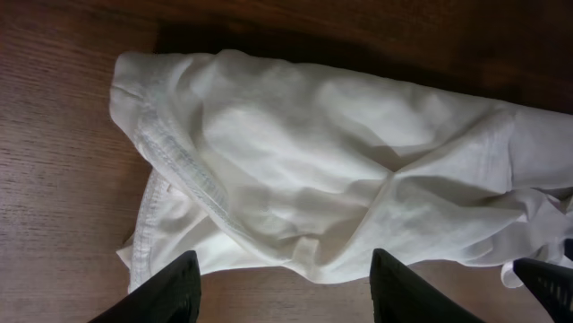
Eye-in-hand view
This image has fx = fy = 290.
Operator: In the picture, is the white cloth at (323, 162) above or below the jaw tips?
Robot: above
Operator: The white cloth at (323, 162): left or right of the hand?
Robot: right
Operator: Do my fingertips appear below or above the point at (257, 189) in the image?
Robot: below
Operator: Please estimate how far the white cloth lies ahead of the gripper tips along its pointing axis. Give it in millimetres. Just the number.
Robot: 62
